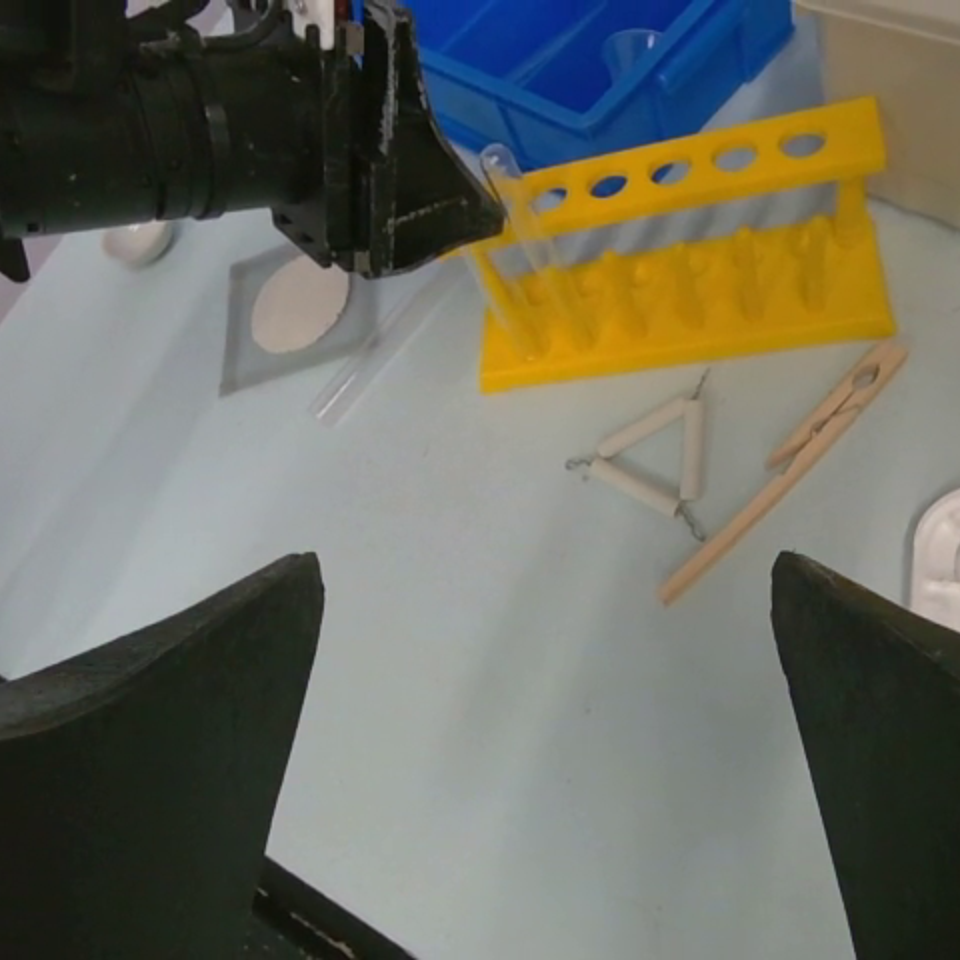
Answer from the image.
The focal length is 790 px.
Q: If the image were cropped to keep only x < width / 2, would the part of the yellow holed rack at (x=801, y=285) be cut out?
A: Yes
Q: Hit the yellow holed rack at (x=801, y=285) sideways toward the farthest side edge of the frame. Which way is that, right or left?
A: Left
